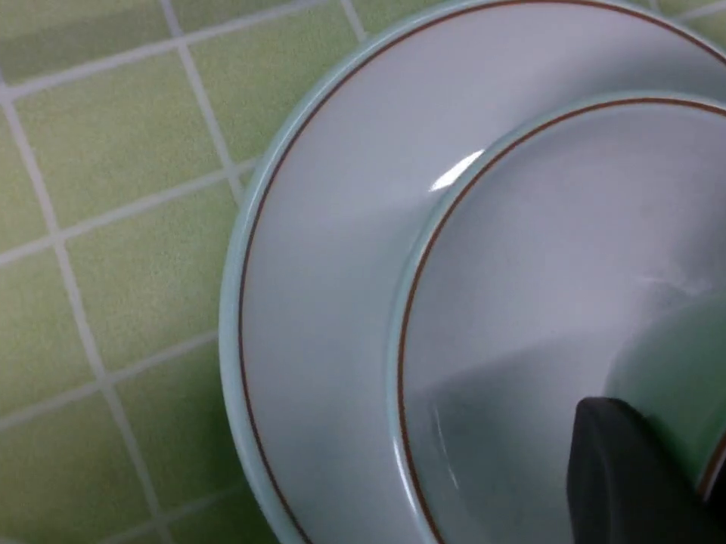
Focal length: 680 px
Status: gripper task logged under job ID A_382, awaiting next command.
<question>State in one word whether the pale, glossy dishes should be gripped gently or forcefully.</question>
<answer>Gently</answer>
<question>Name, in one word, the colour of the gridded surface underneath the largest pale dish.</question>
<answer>Green</answer>
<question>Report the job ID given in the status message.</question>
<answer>Job ID A_382</answer>
<question>Estimate the distance from the camera to the point at (479, 505). Use a full sentence.</question>
<answer>The point at (479, 505) sits 17.5 centimetres from the camera.</answer>
<question>What's the distance between the bowl at pixel (572, 250) and the point at (6, 200)? Use a full sentence.</question>
<answer>The straight-line distance between the bowl at pixel (572, 250) and the point at (6, 200) is 15.0 centimetres.</answer>
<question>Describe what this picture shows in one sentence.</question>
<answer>Pale round dishes with thin brown rims are stacked on a green surface with a white grid pattern, and a dark gripper finger is at the lower right.</answer>
<question>Less than 10 centimetres from the camera: is that where the bowl at pixel (572, 250) is? (Y/N)</question>
<answer>N</answer>
